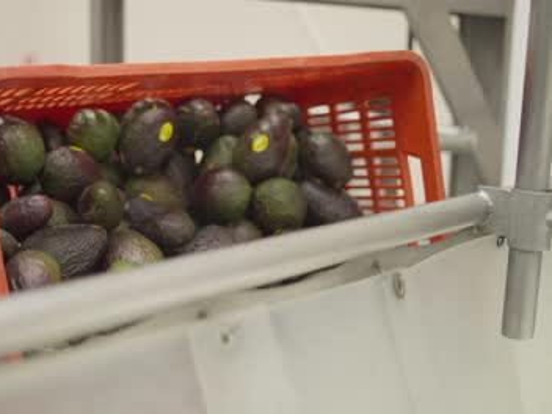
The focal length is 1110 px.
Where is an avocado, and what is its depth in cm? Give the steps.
Position in the image: (71, 246)
Edge pixels: (22, 242), (105, 251)
Size in the image = √((105 - 22)² + (251 - 242)²) = 83 px
Physical size ≈ 8.7 cm
Depth = focal length · physical size / size in the image = 1110 · 8.7 / 83 = 116.3 cm
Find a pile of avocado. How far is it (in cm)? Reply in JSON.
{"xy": [157, 182], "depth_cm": 129.7}
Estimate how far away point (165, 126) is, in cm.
126.6
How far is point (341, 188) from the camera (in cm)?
136.3
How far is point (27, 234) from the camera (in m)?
1.19
